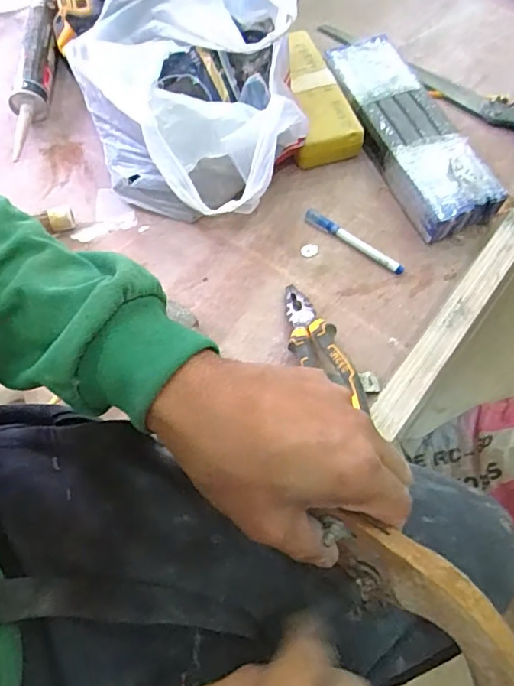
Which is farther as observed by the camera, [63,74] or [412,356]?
[63,74]

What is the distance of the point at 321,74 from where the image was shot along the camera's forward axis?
0.731 m

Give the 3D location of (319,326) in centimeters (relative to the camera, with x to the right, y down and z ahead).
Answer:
(6.7, -1.8, 55.9)

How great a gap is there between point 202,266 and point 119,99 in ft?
0.737

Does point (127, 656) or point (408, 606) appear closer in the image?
point (408, 606)

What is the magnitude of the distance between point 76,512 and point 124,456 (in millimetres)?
47

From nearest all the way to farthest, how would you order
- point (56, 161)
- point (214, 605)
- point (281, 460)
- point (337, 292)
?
point (281, 460)
point (214, 605)
point (337, 292)
point (56, 161)

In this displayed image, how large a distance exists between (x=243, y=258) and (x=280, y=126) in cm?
15.7

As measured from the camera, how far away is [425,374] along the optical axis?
0.539 meters

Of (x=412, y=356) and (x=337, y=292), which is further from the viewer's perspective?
(x=337, y=292)

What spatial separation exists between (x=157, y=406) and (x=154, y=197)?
1.500ft

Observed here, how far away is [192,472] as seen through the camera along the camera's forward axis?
25.6 centimetres

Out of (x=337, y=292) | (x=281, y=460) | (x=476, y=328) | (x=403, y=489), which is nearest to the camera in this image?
(x=281, y=460)

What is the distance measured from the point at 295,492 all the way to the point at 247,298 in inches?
15.06

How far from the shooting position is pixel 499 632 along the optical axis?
0.277m

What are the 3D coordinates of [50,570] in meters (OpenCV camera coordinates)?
(-0.132, 0.145, 0.339)

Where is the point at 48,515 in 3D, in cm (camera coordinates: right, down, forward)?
(-14.0, 11.5, 35.5)

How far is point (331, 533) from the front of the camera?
29.4cm

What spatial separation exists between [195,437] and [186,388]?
0.077 feet

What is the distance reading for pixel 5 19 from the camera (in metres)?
0.824

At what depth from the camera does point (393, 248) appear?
657 mm

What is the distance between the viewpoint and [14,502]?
0.356m

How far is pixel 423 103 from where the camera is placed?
70.9 centimetres
